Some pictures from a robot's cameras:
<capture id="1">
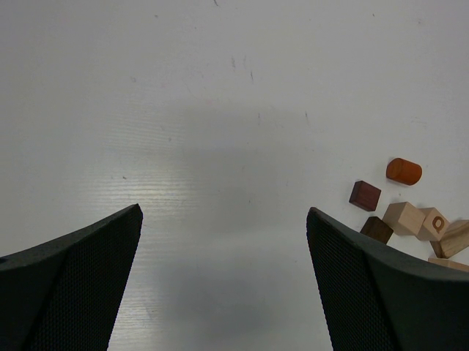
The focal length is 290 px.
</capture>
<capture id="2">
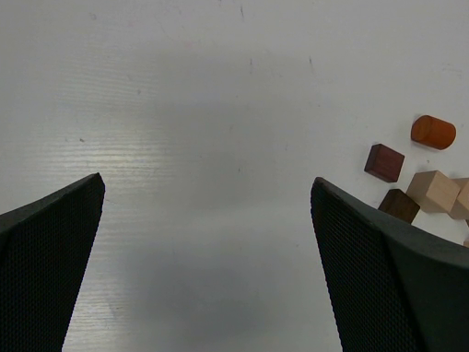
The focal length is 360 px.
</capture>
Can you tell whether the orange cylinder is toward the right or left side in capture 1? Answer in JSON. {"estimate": "right"}
